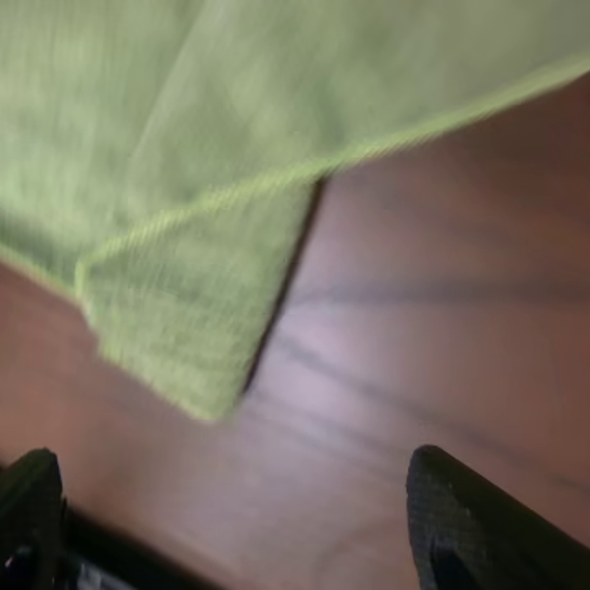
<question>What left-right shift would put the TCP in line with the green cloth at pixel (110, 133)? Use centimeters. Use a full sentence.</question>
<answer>The left/right gap between the gripper fingers and the green cloth at pixel (110, 133) measures 4.5 cm left.</answer>
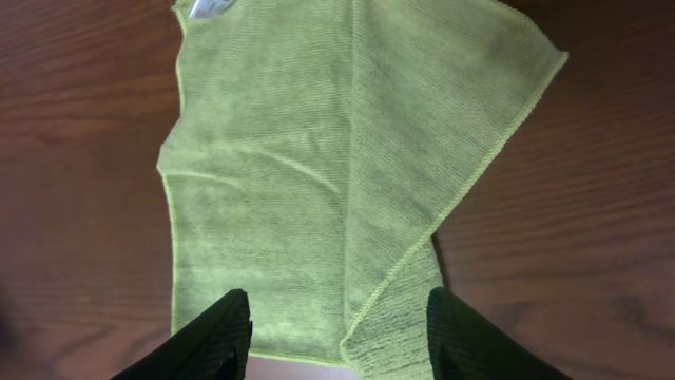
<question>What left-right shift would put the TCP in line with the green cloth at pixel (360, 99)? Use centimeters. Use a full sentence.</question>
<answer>The left/right gap between the gripper fingers and the green cloth at pixel (360, 99) measures 1.6 cm right.</answer>
